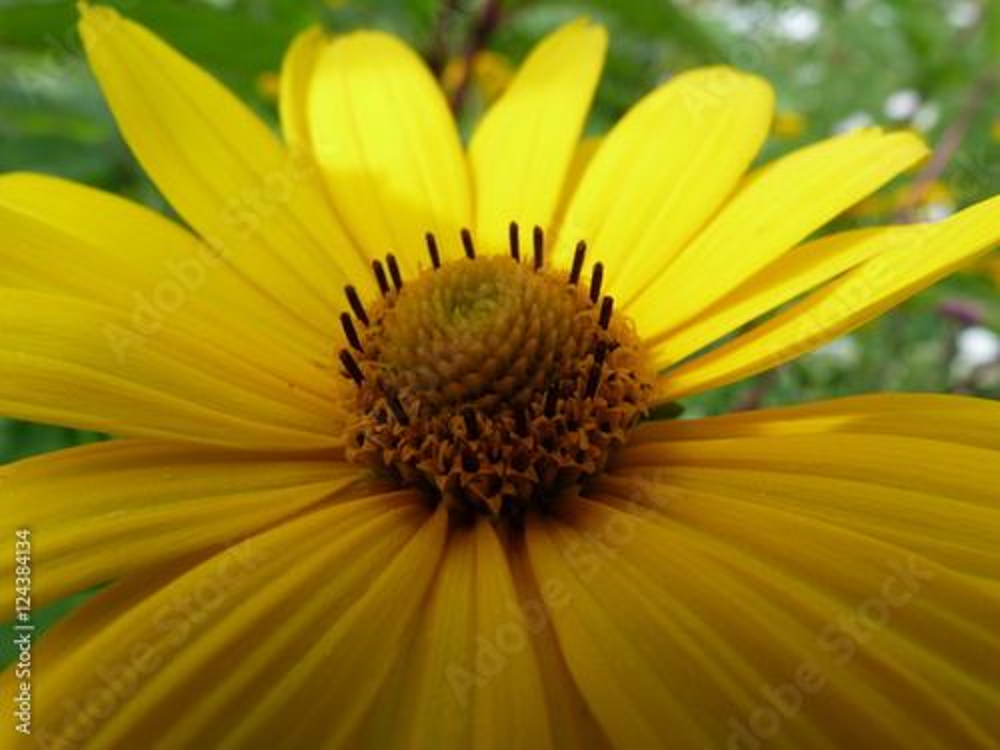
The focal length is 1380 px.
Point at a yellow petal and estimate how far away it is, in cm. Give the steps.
Position in the image: (771, 221)
Opposite edges: (635, 319), (901, 133)
Apparent size = sqrt((901 - 635)^2 + (319 - 133)^2) = 325 px
Physical size: about 1.9 cm
Depth = focal length * physical size / apparent size = 1380 * 1.9 / 325 = 8.1 cm
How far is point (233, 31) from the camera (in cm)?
9.9
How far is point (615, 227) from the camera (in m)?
0.087
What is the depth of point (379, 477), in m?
0.077
